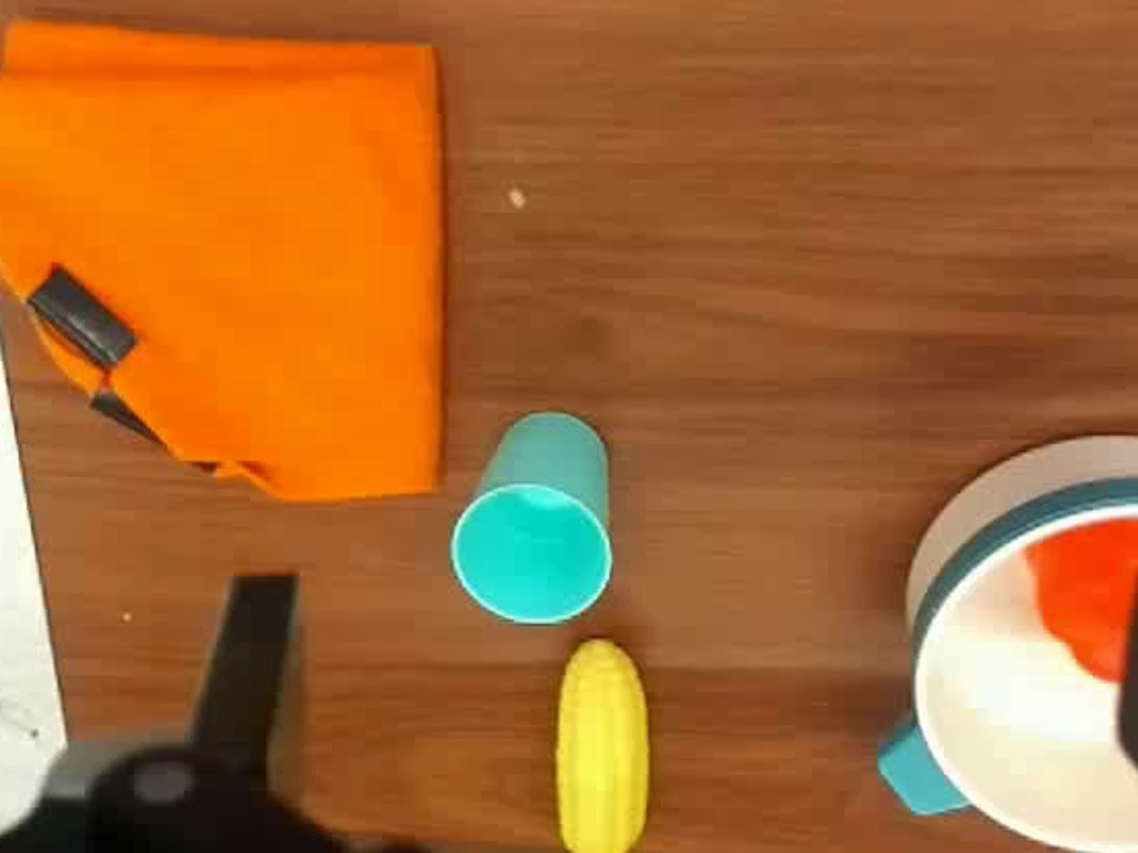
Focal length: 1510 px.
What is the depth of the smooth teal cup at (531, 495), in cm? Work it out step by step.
Actual span ≈ 7.2 cm
Edge pixels: (531, 416), (531, 622)
Span in pixels = 622 - 416 = 206 px
Distance from the camera = focal length · actual span / span in pixels = 1510 · 7.2 / 206 = 52.8 cm
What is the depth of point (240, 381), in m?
0.527
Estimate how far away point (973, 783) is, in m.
0.497
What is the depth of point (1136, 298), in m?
0.478
